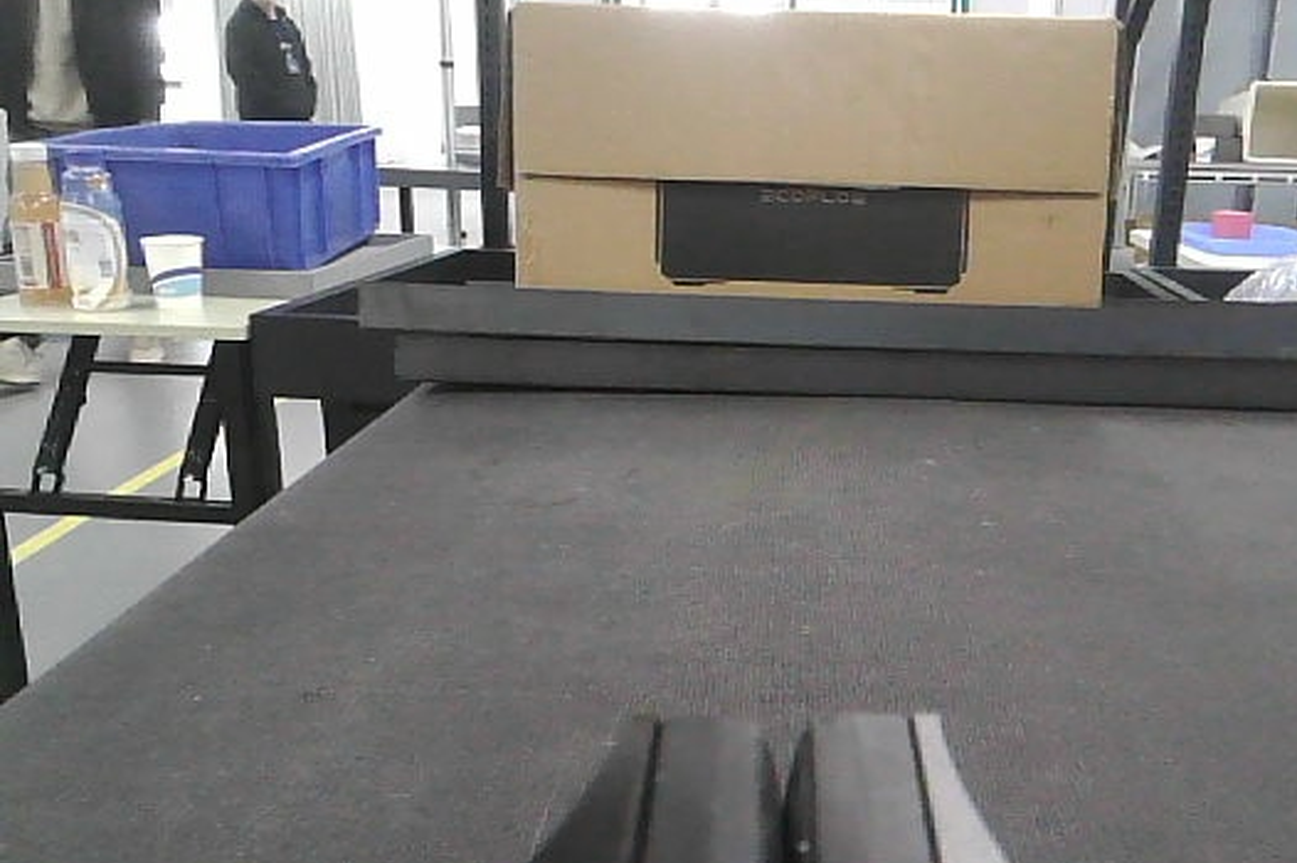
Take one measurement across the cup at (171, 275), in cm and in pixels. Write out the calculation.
Actual size ≈ 7.9 cm
Endpoints: (171, 235), (171, 304)
Apparent size = 304 - 235 = 69 px
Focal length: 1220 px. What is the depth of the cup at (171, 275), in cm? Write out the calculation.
Distance from the camera = focal length * actual size / apparent size = 1220 * 7.9 / 69 = 139.7 cm
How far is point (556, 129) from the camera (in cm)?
91.4
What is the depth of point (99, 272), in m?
1.394
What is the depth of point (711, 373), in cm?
93.9
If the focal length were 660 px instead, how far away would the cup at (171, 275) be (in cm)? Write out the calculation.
Distance from the camera = focal length * actual size / apparent size = 660 * 7.9 / 69 = 75.6 cm
